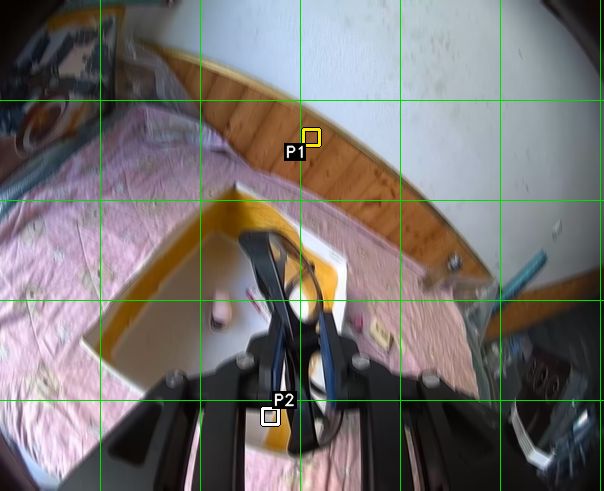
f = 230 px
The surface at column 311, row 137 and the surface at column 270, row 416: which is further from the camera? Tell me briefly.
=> It would be the surface at column 311, row 137.
